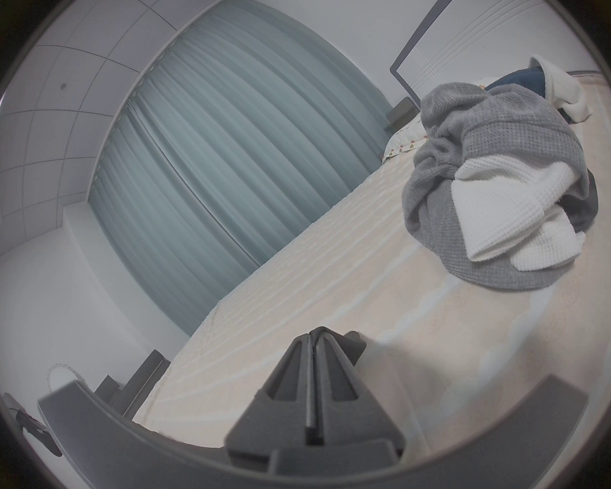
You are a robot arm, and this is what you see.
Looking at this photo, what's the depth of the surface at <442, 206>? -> ~0.14 m
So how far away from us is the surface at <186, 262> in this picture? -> ~1.54 m
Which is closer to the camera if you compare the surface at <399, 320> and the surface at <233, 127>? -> the surface at <399, 320>
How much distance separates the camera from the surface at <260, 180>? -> ~1.29 m
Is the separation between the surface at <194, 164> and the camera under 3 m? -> yes
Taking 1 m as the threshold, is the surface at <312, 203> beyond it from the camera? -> yes
